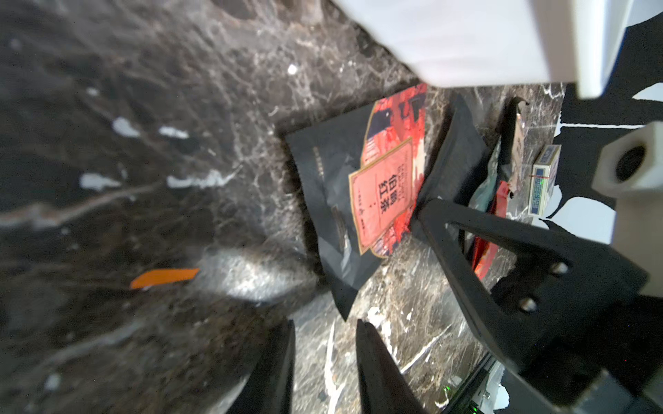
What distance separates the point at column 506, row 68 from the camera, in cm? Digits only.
8.0
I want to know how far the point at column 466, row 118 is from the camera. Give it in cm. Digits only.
16.4
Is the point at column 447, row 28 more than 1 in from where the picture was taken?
Yes.
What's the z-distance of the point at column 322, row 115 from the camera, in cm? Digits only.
8.7
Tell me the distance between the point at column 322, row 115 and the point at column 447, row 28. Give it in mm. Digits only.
46
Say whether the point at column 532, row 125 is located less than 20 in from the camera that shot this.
Yes.
